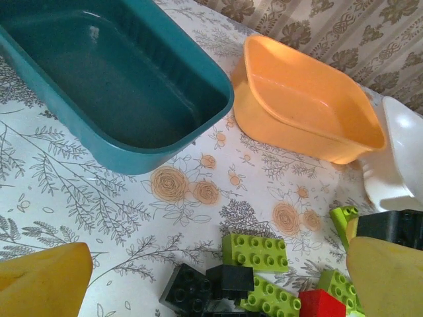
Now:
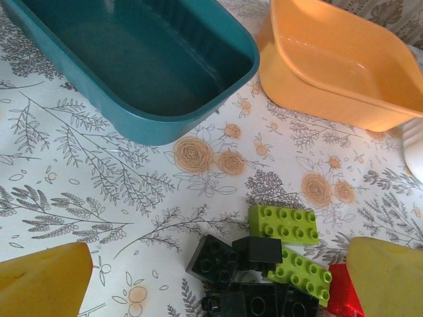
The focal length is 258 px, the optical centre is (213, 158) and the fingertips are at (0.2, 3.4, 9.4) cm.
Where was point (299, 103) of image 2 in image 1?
[270, 137]
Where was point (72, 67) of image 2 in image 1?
[53, 96]
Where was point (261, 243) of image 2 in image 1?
[233, 271]
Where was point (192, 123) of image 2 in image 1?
[170, 154]
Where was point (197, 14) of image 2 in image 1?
[177, 53]
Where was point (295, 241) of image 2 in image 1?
[266, 269]
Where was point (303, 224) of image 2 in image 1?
[274, 252]
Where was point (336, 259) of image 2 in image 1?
[305, 286]
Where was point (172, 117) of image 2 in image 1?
[151, 150]
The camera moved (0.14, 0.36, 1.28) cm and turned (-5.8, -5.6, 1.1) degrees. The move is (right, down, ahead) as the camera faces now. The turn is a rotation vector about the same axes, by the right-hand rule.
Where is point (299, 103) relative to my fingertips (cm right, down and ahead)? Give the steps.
Match in image 1: (270, 137)
Lens distortion: small
With the camera's turn undone = (270, 137) rotated by (5.8, 5.6, -1.1) degrees = (297, 108)
Shift in y = 108 − 103 = 5 px, too small to triangulate
Depth by eye ≈ 30.7 cm
Right of the camera = (x − centre x) × depth / focal length = (299 − 213) × 30.7 / 258 = 10.2 cm
Down from the camera = (y − centre y) × depth / focal length = (103 − 158) × 30.7 / 258 = -6.5 cm
From the fingertips = (right, down, depth) − fingertips = (10.2, -6.5, 30.7) − (0.2, 3.4, 9.4) = (10.0, -9.9, 21.3) cm
Between the fingers? no
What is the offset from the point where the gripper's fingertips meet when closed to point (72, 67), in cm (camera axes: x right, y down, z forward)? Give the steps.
Match in image 1: (53, 96)
Lens distortion: small
With the camera's turn undone = (53, 96) rotated by (5.8, 5.6, -1.1) degrees = (81, 75)
Shift in x = 81 − 72 = 9 px, too small to triangulate
Depth by eye ≈ 18.8 cm
Right of the camera ≈ -10.4 cm
Down from the camera ≈ -6.8 cm
From the fingertips = (right, down, depth) − fingertips = (-10.4, -6.8, 18.8) − (0.2, 3.4, 9.4) = (-10.6, -10.2, 9.4) cm
Between the fingers? no
